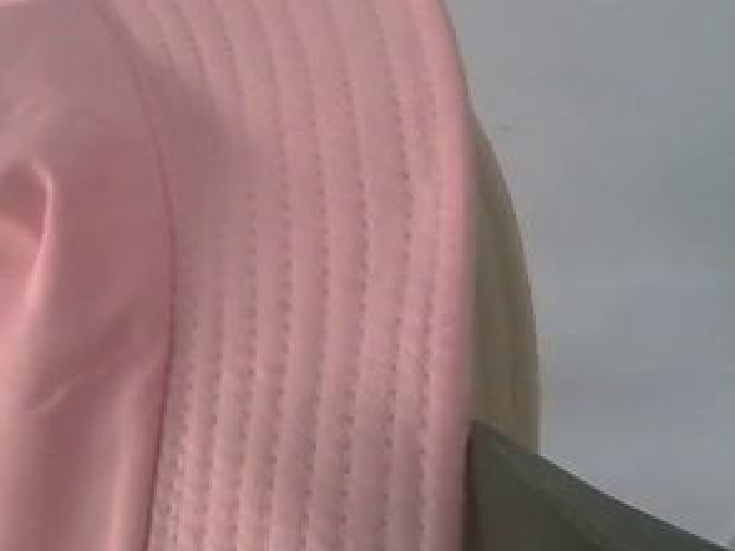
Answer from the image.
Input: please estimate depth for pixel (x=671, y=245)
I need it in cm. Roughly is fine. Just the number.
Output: 80
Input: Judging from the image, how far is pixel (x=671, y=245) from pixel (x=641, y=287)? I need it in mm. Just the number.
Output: 41
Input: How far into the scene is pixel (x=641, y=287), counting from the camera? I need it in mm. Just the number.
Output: 814
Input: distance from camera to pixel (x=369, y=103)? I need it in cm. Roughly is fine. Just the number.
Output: 15
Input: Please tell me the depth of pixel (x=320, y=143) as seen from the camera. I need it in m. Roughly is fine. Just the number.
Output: 0.16
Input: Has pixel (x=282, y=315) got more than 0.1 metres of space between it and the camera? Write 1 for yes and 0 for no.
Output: 1
